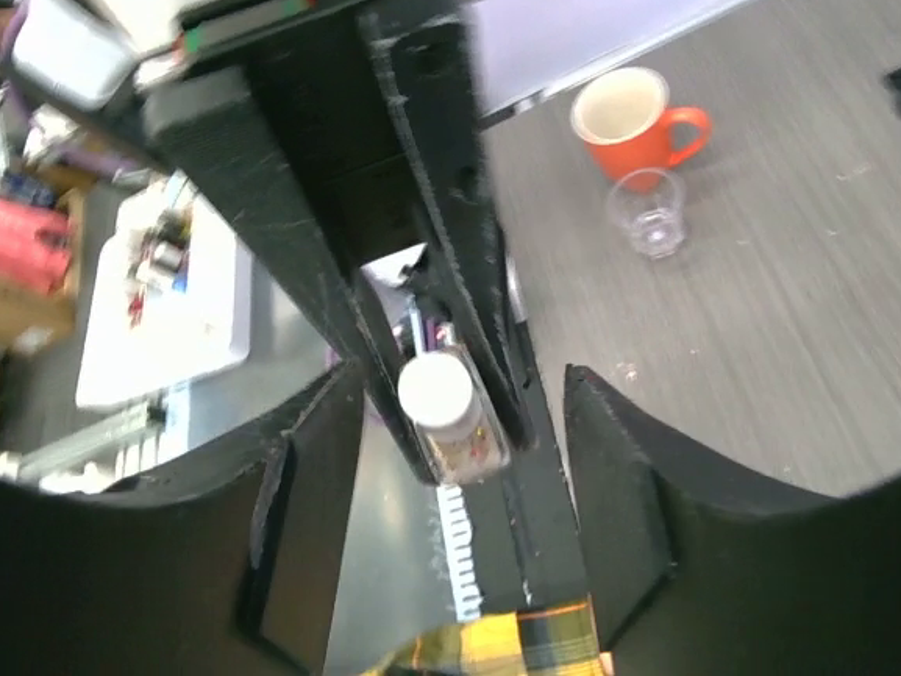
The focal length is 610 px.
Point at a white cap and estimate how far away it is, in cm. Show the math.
Position in the image: (434, 380)
Opposite edges: (423, 355), (447, 426)
Size in the image = sqrt((447 - 423)**2 + (426 - 355)**2) = 75 px
Actual size ~ 1.6 cm
Depth = focal length * actual size / size in the image = 610 * 1.6 / 75 = 13.0 cm
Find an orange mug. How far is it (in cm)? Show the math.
Position in the image: (622, 120)
Opposite edges: (606, 74), (672, 167)
Size in the image = sqrt((672 - 606)**2 + (167 - 74)**2) = 114 px
Actual size ~ 10.8 cm
Depth = focal length * actual size / size in the image = 610 * 10.8 / 114 = 57.8 cm
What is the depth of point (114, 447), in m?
0.792
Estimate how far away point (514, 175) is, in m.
0.704
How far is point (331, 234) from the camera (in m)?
0.155
